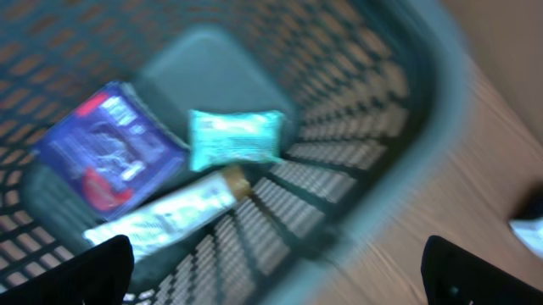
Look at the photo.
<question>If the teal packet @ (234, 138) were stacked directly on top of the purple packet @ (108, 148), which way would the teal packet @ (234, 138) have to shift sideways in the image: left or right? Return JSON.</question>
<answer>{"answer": "left"}</answer>
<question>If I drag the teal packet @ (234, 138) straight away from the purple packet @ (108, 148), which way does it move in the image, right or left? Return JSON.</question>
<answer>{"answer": "right"}</answer>
